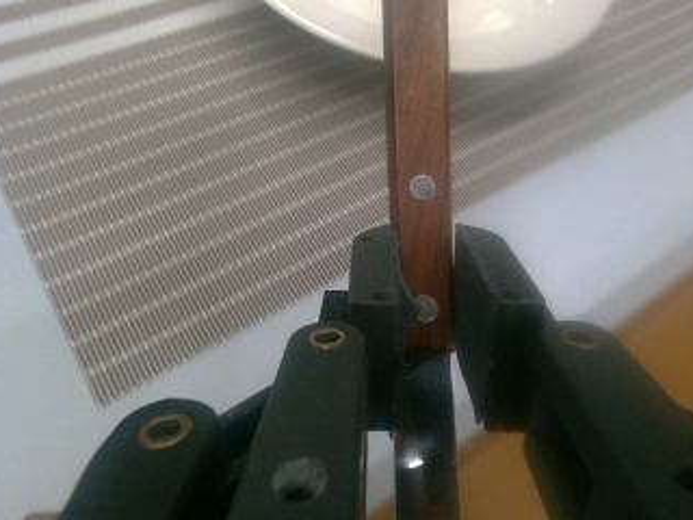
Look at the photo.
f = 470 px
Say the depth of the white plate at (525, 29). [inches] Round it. 9
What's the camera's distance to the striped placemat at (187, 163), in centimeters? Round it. 21
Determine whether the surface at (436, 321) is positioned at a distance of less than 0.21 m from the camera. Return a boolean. true
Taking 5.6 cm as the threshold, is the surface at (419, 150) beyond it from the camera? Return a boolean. true
